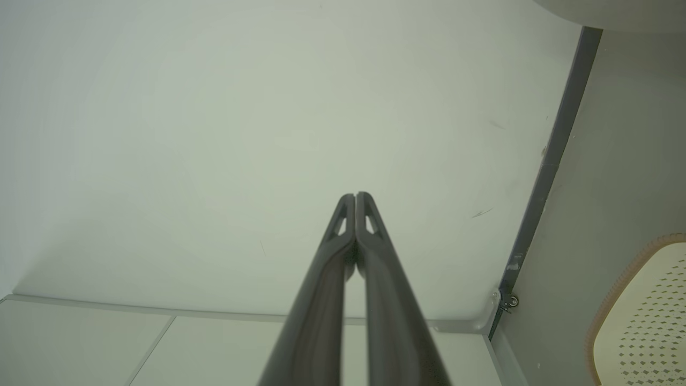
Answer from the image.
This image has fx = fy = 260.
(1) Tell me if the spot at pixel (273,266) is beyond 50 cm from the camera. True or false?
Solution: true
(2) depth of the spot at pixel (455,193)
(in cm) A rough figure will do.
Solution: That's 80 cm.
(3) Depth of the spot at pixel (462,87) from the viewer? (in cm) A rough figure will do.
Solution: 65 cm from the camera.
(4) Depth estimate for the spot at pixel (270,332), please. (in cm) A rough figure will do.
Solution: 106 cm.
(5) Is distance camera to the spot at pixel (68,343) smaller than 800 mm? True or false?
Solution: false
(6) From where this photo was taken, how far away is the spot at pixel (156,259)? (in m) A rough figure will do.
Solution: The depth is 0.99 m.
